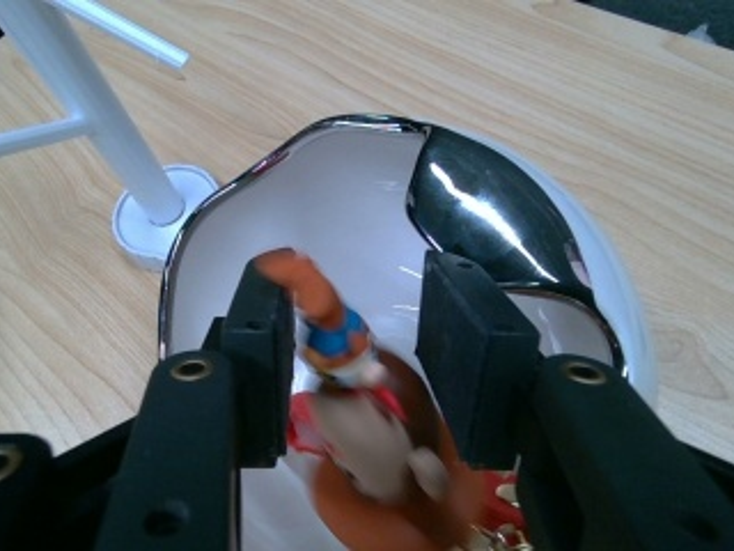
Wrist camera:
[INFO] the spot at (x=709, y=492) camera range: 5.4 centimeters.
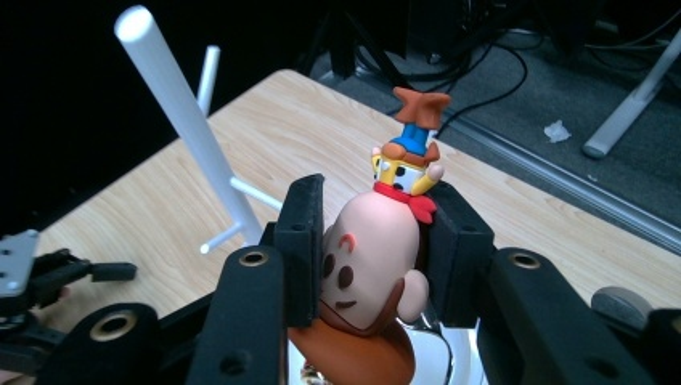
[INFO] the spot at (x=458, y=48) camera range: 144.8 centimeters.
